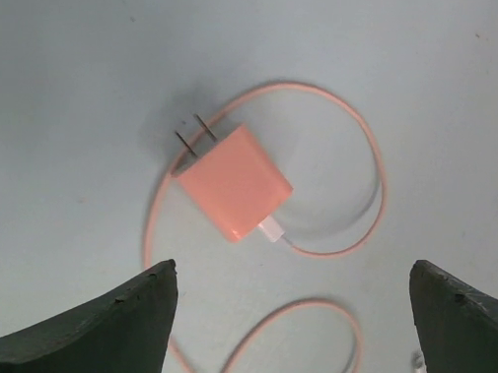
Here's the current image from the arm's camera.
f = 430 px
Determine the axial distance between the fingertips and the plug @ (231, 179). Approximately 0.059 metres
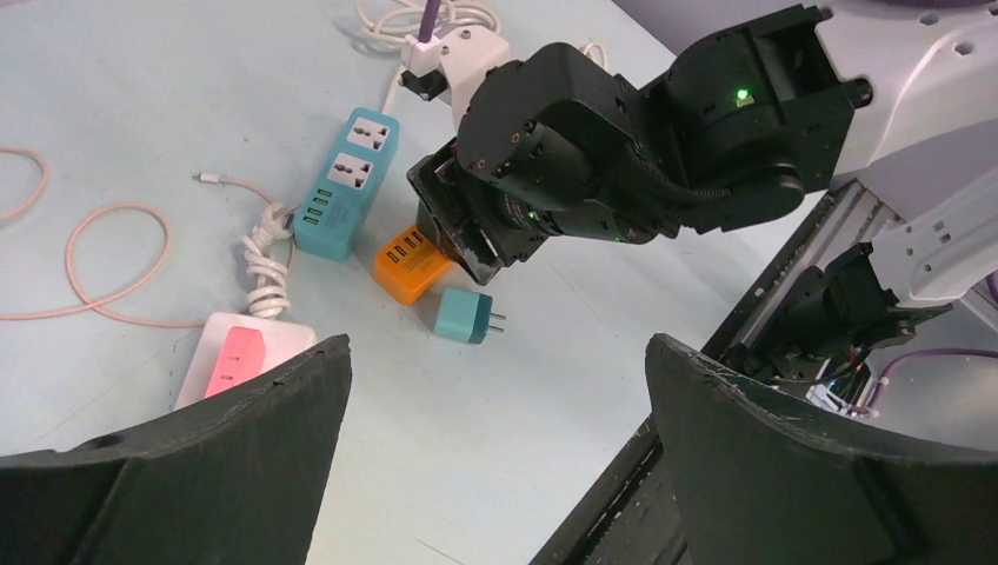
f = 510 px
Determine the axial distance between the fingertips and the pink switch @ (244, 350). Approximately 0.092 metres
